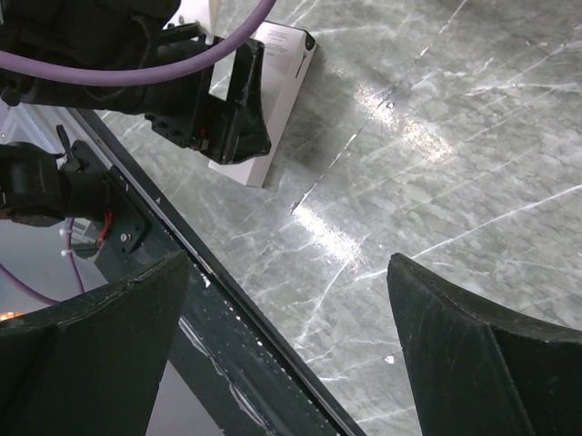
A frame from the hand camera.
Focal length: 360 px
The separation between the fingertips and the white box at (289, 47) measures twenty-nine centimetres.
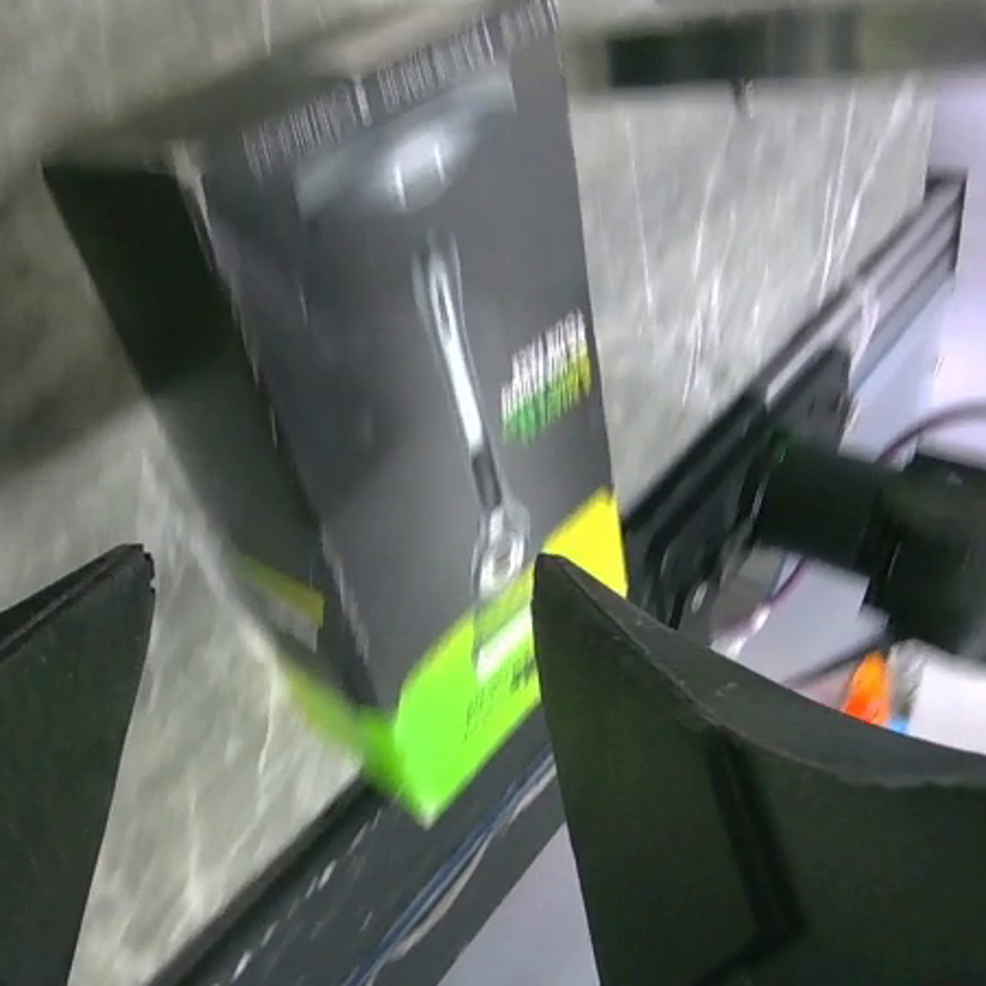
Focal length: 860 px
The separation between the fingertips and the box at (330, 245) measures six centimetres.
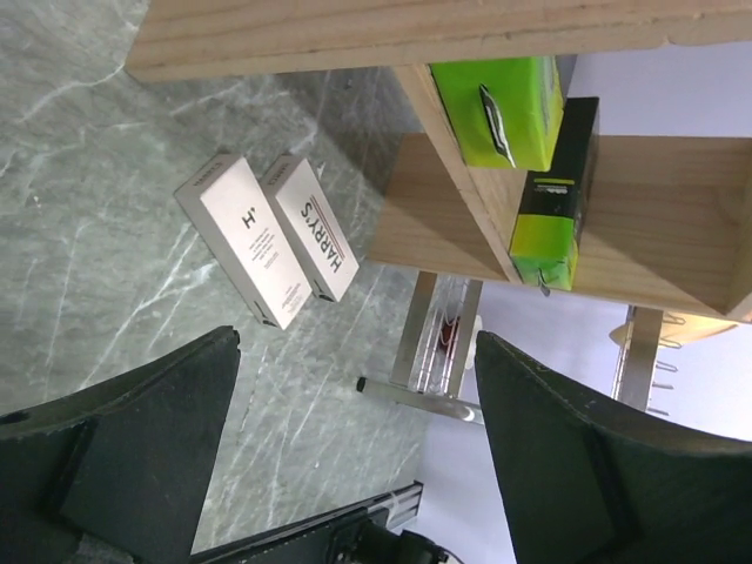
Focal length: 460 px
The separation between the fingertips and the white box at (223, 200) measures twenty-six centimetres.
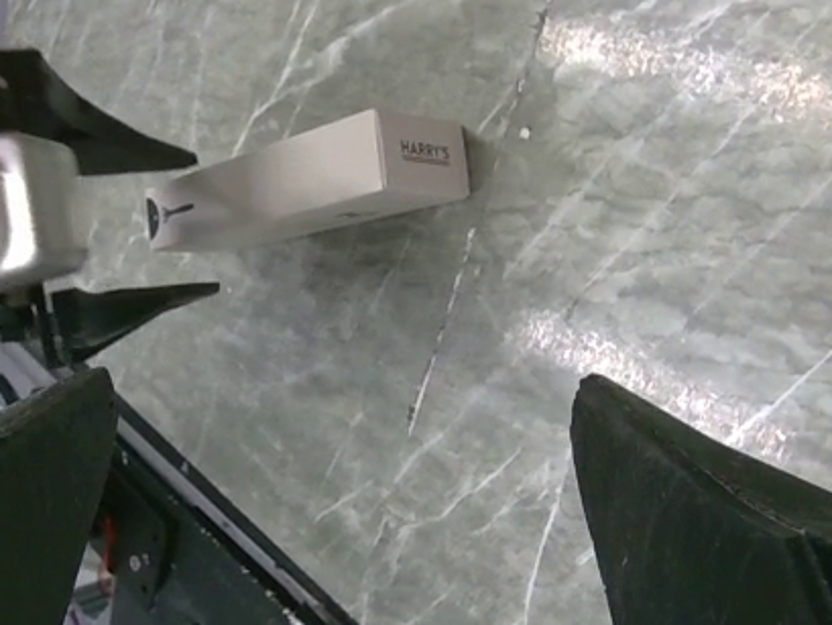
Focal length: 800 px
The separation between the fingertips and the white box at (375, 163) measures seventeen centimetres.
